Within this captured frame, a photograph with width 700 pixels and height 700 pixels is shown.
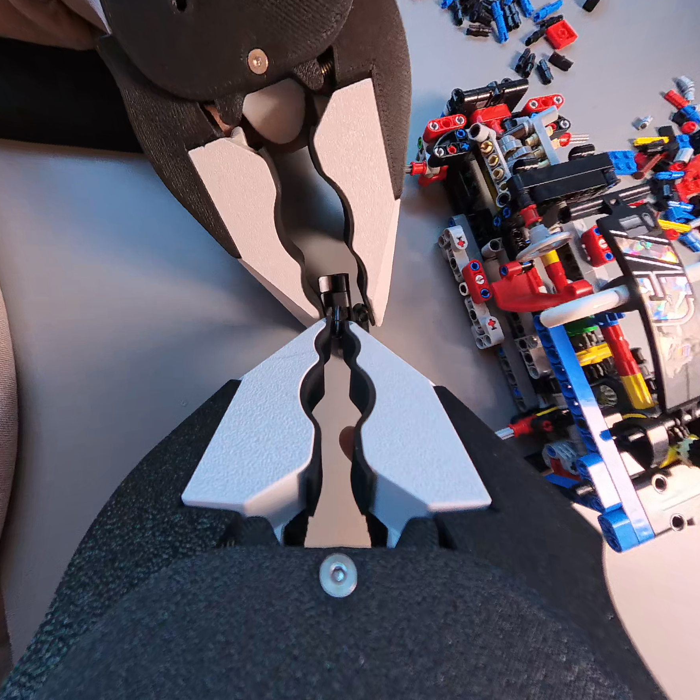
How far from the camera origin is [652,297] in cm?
12.8

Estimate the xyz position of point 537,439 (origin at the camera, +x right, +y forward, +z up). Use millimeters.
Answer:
(107, 185, -51)

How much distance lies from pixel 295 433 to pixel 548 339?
130mm

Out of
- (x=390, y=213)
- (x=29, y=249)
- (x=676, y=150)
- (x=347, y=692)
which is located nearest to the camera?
(x=347, y=692)

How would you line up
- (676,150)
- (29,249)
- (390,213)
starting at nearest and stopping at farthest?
(390,213)
(29,249)
(676,150)

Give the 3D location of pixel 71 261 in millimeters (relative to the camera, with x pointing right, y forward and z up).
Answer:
(-150, 168, 48)

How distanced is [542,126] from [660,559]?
0.248m

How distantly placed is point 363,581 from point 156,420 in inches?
5.96

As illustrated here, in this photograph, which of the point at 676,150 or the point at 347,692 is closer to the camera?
the point at 347,692

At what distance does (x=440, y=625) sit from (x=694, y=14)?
17.46 inches

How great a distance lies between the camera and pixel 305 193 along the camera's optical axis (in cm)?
19.2

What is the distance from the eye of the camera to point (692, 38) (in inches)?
9.90

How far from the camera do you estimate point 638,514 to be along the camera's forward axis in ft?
0.445

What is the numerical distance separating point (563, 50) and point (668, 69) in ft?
0.272

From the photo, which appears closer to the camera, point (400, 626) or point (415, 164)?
point (400, 626)

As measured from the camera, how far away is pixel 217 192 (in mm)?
119

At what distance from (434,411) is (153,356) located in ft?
0.494

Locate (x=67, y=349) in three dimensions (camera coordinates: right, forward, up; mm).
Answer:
(-147, 161, 1)

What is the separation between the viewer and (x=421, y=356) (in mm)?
185

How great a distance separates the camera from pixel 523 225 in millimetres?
173

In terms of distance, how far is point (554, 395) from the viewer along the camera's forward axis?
0.543ft

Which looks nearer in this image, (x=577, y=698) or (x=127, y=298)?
(x=577, y=698)

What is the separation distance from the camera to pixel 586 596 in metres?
0.052
